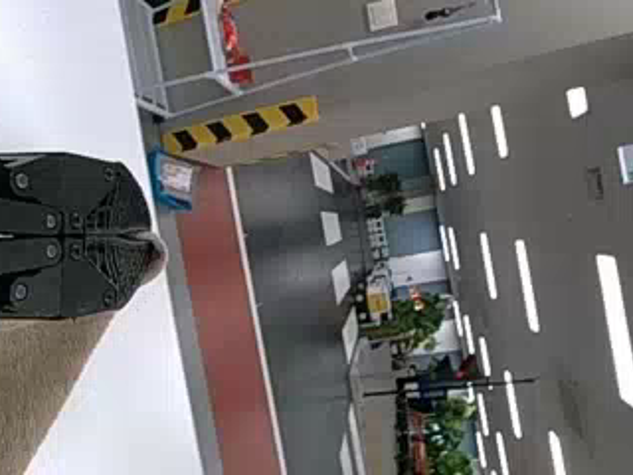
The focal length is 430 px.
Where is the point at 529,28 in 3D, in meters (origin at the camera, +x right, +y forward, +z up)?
(0.870, 1.788, 0.859)

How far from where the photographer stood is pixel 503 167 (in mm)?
6293

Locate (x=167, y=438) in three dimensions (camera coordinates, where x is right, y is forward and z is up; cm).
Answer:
(-14.7, 41.3, -19.8)

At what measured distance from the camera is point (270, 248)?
3.722 meters

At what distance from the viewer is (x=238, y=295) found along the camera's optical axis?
280.6cm

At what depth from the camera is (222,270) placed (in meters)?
2.634

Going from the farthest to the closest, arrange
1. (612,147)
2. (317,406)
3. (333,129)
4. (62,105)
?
(317,406) → (612,147) → (333,129) → (62,105)

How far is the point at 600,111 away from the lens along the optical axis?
330.7cm

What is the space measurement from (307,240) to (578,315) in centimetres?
301.3

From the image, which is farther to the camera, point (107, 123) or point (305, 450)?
point (305, 450)

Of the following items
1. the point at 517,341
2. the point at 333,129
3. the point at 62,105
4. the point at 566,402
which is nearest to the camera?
the point at 62,105

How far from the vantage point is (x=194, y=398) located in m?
2.005

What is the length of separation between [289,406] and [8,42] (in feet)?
11.541

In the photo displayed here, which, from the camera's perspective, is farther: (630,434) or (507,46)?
(630,434)

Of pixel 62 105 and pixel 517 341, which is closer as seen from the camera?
pixel 62 105

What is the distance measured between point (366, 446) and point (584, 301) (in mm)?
3906

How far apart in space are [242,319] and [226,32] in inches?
68.75

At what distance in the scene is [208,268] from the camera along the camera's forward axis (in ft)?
7.953

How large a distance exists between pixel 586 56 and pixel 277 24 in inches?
54.26

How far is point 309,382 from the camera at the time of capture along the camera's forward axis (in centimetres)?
420.9

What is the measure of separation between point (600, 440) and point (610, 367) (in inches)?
42.08

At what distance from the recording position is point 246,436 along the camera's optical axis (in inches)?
99.58

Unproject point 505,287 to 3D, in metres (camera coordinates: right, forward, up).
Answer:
(3.187, 7.418, -0.855)
